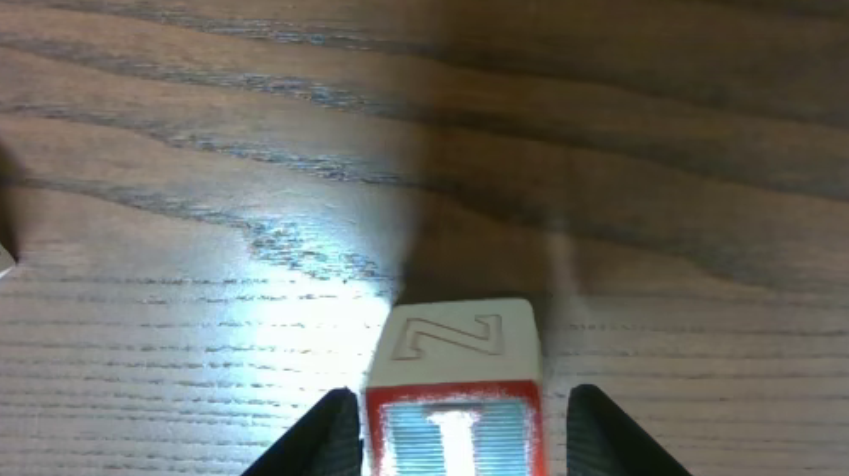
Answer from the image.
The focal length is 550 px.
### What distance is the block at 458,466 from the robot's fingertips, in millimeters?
roughly 8 mm

